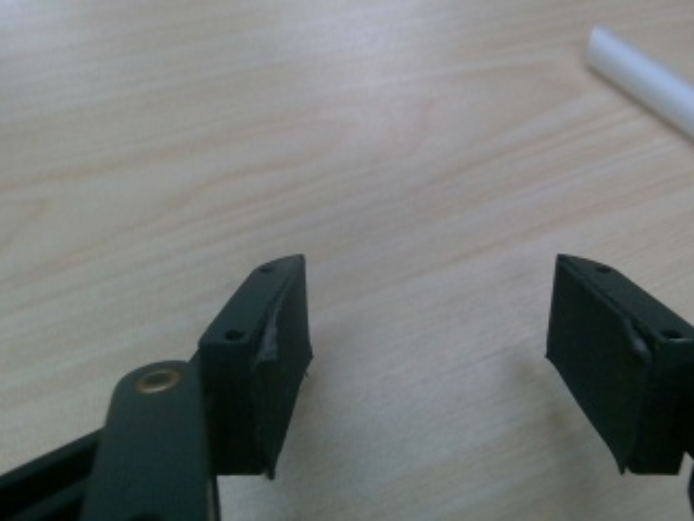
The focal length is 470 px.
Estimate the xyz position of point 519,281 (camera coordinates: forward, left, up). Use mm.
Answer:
(128, -48, -6)

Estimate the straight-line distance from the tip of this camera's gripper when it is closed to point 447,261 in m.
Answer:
0.024

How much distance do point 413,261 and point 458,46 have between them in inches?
4.04

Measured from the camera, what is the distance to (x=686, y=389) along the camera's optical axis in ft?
0.211

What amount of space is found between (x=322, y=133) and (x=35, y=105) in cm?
10.5

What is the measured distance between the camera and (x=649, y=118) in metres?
0.159

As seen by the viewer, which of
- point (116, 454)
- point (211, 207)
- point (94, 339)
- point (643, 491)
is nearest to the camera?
point (116, 454)

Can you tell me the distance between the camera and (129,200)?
15.1 cm

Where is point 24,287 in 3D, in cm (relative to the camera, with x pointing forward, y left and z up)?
(13.6, 8.8, -0.7)

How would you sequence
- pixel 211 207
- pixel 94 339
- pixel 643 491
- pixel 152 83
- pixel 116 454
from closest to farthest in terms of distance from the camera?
pixel 116 454 < pixel 643 491 < pixel 94 339 < pixel 211 207 < pixel 152 83

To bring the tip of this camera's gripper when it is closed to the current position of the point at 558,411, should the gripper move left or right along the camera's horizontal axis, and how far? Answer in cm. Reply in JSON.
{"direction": "right", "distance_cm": 3.2}

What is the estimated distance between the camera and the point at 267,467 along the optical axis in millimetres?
74

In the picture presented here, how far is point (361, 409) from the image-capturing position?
11.3 cm

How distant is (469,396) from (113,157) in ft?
0.442

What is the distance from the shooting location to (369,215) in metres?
0.143

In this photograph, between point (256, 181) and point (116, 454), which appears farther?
point (256, 181)

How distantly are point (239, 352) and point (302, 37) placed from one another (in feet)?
0.524

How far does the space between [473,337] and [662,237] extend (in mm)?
68

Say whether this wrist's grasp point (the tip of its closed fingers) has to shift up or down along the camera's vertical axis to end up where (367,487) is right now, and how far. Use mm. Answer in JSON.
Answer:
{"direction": "down", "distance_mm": 42}

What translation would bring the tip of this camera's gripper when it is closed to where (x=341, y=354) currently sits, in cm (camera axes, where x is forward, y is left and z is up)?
(0.8, 2.0, -1.6)

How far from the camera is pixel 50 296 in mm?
134

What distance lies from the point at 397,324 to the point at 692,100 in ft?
0.425

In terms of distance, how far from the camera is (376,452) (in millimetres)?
107

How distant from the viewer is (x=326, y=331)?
0.406 ft

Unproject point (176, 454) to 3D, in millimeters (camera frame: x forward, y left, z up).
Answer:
(54, 19, -22)

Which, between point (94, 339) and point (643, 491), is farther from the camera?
point (94, 339)
